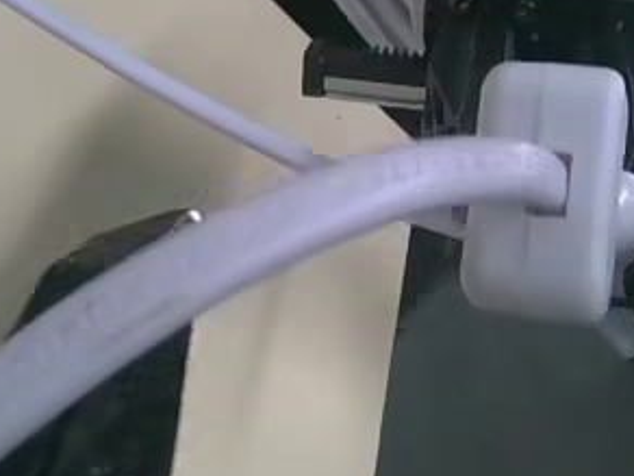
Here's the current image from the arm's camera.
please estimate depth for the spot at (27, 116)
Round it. about 32cm
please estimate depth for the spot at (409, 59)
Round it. about 20cm
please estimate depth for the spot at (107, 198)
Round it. about 32cm
